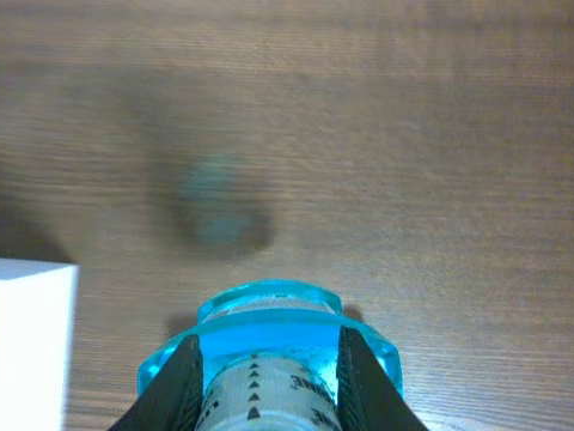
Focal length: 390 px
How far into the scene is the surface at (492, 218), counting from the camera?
Roughly 12.2 inches.
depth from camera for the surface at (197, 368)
Roughly 3.4 inches.
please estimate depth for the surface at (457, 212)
Roughly 12.0 inches.
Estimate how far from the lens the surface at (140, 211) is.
Roughly 10.8 inches.
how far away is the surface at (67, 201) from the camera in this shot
Roughly 10.6 inches.
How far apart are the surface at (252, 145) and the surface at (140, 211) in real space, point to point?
Roughly 3.8 inches.
